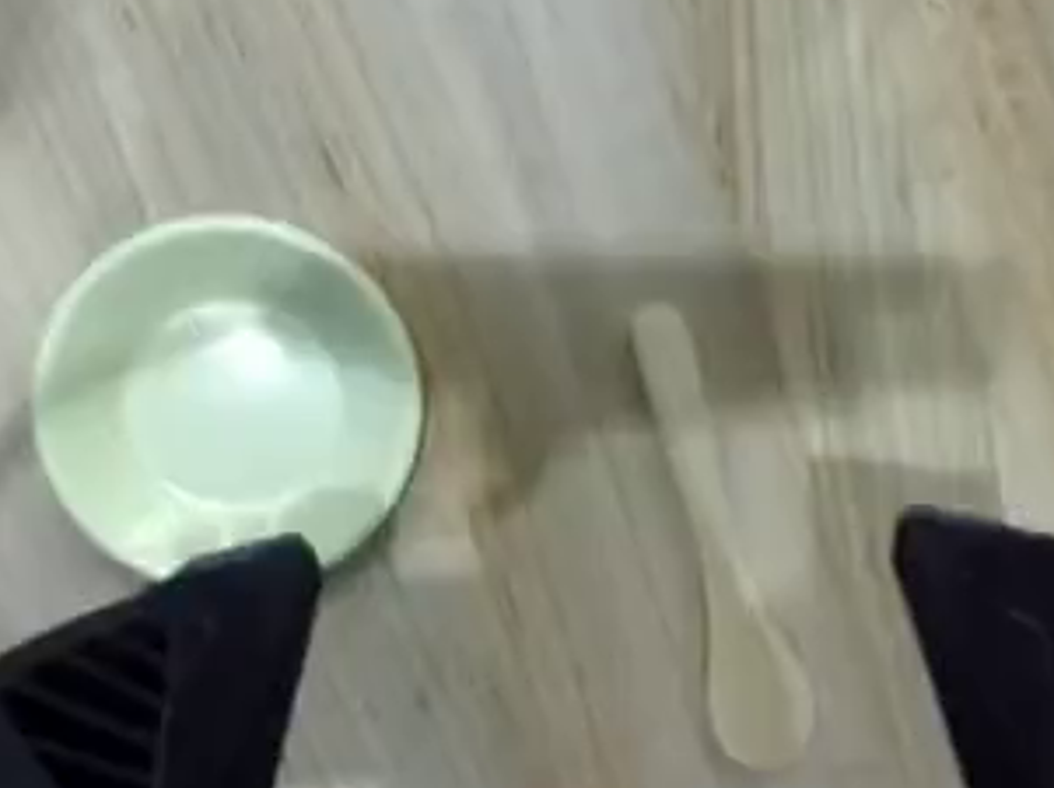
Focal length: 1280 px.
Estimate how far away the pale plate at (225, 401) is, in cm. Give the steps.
Real size ≈ 8.0 cm
Opposite edges: (31, 408), (419, 379)
Size in the image = √((419 − 31)² + (408 − 379)²) = 389 px
Distance from the camera = focal length × real size ÷ size in the image = 1280 × 8.0 ÷ 389 = 26.3 cm
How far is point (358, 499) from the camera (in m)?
0.276
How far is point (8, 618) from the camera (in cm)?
28.0
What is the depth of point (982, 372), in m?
0.302
